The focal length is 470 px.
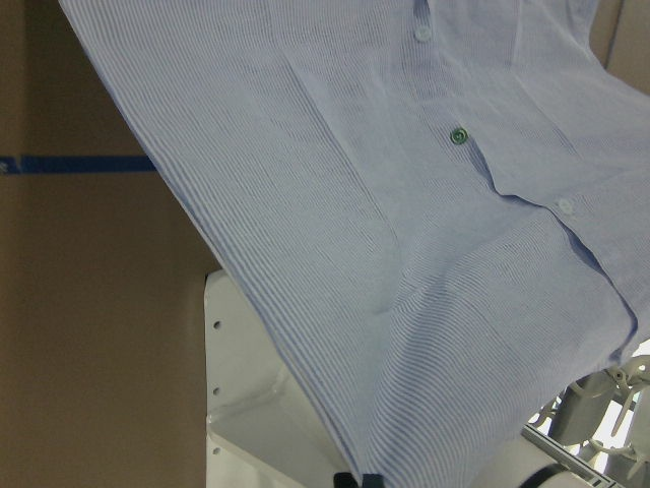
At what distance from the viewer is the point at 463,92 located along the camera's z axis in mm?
361

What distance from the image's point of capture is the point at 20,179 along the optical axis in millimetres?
265

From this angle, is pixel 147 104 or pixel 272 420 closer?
pixel 147 104

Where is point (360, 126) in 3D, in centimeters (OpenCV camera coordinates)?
(2.1, -7.4, 29.2)

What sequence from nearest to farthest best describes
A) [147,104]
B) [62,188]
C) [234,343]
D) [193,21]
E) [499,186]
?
[147,104]
[193,21]
[62,188]
[499,186]
[234,343]

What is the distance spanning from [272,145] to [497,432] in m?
0.178

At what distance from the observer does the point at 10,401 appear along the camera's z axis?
0.297 metres

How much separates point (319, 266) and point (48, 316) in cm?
18.6

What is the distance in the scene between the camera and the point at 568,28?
0.464 metres

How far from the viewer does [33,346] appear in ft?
0.969

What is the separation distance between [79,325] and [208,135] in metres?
0.168

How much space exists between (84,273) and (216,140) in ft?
0.463

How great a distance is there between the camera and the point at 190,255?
0.336 metres

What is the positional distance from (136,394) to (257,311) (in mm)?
207

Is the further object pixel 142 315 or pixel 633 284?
pixel 633 284

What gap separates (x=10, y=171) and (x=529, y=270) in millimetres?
318

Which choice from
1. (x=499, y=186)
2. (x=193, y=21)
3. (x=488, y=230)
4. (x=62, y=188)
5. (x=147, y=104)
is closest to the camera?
(x=147, y=104)

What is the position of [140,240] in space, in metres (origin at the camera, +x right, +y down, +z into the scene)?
(-0.122, -0.004, 0.313)

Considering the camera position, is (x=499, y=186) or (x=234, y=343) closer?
(x=499, y=186)

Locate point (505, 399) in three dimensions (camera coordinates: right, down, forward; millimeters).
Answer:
(88, 75, 232)

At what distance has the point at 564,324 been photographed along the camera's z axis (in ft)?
0.961

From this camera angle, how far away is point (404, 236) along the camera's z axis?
11.10 inches

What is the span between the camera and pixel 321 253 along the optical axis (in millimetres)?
235
